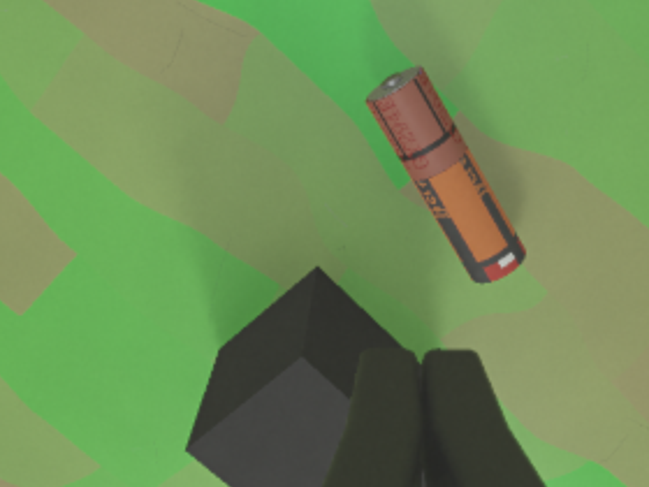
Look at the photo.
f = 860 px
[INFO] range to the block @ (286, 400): 17.9 cm
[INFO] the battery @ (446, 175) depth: 18.4 cm
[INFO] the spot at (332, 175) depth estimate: 20.1 cm
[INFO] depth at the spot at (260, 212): 20.6 cm
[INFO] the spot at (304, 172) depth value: 20.1 cm
